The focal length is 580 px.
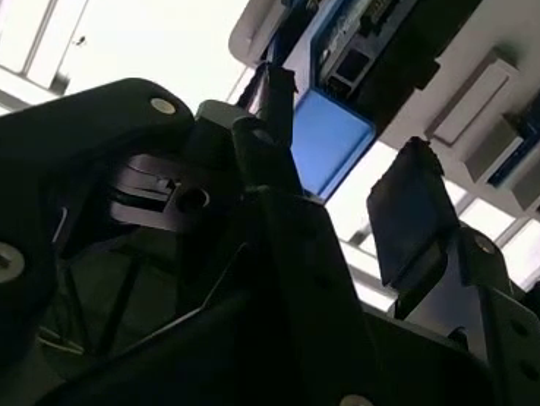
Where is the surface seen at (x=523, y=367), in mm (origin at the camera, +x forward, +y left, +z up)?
(84, -37, -24)

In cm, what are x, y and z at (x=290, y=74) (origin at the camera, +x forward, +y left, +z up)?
(14.7, -0.5, 3.3)

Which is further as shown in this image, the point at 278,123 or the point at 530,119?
the point at 530,119

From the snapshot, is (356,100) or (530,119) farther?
(530,119)

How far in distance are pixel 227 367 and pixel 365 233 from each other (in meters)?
0.306

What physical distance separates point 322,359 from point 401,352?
0.071 ft

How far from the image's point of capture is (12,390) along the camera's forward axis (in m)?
0.065

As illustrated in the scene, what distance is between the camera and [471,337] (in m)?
0.093

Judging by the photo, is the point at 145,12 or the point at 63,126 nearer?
the point at 63,126

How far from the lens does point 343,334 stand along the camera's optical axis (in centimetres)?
7.4

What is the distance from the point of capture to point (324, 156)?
0.156m

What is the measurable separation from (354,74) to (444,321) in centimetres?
6.9

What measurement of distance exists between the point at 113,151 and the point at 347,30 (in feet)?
0.259

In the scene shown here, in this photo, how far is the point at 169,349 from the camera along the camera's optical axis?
72 mm

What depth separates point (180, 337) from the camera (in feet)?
0.244

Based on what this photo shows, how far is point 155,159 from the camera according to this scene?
0.332ft

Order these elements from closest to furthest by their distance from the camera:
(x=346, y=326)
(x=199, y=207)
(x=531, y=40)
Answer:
(x=346, y=326), (x=199, y=207), (x=531, y=40)

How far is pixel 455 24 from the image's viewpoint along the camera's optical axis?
138mm

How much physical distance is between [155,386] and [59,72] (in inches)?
11.40

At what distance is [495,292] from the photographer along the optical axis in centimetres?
9.9

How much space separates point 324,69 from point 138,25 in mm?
184

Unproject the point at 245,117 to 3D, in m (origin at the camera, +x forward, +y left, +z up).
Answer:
(0.119, 0.005, 0.017)

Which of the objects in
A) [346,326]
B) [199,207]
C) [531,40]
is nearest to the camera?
[346,326]
